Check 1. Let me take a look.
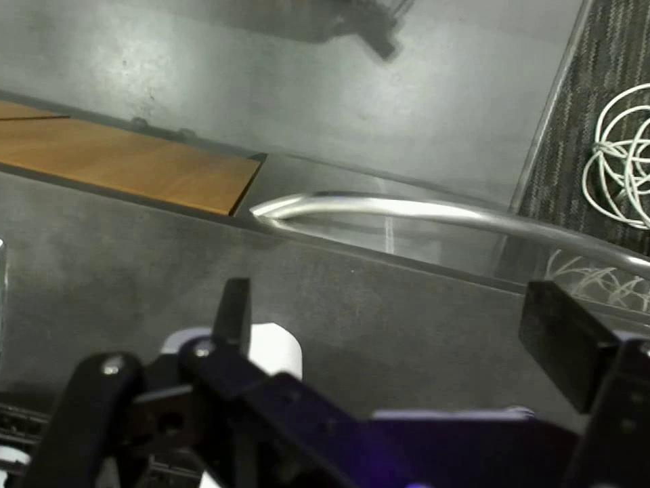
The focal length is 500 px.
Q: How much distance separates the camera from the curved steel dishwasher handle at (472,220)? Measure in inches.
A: 21.4
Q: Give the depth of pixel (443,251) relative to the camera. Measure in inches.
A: 21.0
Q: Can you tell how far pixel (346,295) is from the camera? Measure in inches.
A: 18.4
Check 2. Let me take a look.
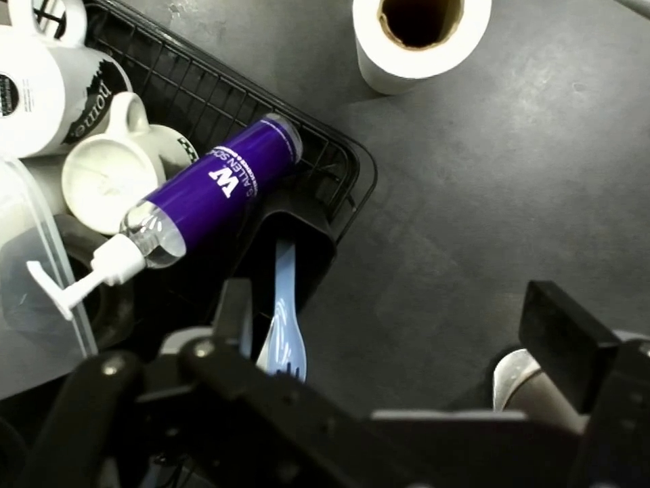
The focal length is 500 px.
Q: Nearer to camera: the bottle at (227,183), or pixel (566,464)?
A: pixel (566,464)
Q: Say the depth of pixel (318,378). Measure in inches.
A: 20.8
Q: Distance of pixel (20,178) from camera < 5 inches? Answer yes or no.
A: no
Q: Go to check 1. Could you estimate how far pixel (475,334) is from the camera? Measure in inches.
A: 19.1
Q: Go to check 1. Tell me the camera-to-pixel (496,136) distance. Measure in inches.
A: 52.8
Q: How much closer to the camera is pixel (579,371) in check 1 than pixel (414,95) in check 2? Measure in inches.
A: 12.5
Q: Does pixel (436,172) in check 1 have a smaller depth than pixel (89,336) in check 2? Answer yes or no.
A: no
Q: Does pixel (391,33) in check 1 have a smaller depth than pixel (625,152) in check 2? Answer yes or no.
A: no
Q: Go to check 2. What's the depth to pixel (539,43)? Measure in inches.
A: 17.0
